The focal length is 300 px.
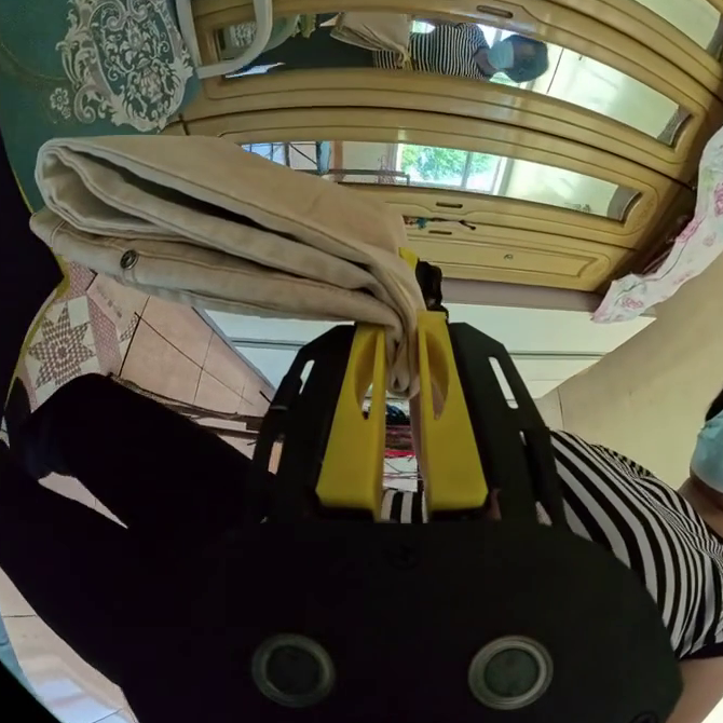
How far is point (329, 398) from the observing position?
87 millimetres

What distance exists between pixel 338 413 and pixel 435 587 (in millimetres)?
50

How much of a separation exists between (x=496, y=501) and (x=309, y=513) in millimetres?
43

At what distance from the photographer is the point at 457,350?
97 millimetres

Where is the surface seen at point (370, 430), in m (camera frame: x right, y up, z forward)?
(0.002, -0.018, 0.080)

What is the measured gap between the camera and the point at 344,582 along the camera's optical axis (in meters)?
0.048

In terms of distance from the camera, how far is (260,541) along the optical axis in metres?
0.055

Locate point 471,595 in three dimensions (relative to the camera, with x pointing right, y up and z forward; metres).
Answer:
(0.018, -0.043, 0.043)

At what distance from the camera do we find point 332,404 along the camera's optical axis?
0.282 ft

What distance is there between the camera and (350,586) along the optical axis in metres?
0.047

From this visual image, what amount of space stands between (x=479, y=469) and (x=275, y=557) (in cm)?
4.9

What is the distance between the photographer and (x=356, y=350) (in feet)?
0.336

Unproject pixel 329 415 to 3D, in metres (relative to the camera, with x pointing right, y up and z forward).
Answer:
(-0.009, -0.015, 0.083)

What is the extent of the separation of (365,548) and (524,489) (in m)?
0.039

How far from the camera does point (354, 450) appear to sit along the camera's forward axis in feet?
0.248

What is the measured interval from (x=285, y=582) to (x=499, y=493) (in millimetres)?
49

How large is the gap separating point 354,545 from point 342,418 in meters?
0.036

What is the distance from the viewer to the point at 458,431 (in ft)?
0.250
